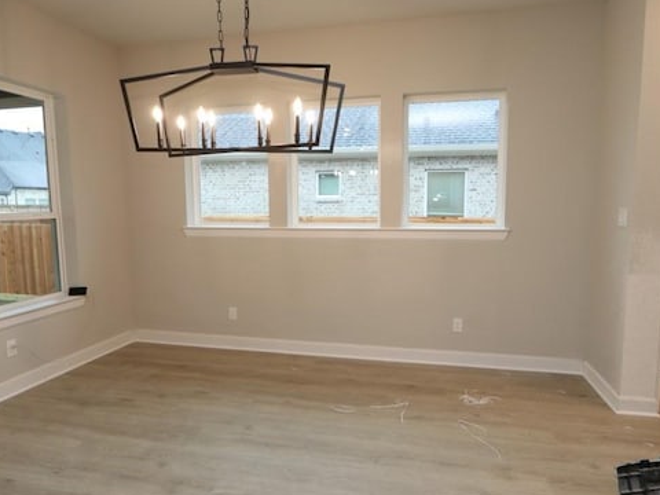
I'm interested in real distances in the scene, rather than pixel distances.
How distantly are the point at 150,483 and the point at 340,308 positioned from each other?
6.68 ft

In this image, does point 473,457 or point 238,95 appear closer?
point 473,457

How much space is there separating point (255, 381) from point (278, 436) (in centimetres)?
85

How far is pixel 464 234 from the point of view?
11.3 ft

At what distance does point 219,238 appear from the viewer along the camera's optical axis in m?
4.06

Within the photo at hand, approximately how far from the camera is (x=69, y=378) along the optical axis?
3.47 meters

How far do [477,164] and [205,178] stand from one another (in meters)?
2.56

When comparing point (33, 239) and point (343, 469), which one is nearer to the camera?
point (343, 469)

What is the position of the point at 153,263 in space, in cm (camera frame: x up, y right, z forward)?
(-16, -176, 428)

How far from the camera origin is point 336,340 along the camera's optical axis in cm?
386

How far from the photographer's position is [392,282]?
12.0 feet

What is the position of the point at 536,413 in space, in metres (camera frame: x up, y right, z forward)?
(-1.10, 1.38, 2.73)

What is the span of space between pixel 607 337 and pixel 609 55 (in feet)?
6.69

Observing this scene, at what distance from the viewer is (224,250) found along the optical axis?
4.06 meters

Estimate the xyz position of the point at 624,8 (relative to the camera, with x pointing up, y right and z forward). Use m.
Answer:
(1.59, 1.97, 2.71)

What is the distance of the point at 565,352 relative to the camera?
3.38 meters

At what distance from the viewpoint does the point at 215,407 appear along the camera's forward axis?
2.94m

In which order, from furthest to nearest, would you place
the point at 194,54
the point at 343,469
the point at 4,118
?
the point at 194,54
the point at 4,118
the point at 343,469

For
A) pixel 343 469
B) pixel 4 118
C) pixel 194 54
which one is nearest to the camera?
pixel 343 469

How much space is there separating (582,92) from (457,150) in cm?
100

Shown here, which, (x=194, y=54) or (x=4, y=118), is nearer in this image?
(x=4, y=118)

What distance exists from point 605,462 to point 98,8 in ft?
15.0

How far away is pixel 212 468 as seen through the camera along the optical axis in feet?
7.43
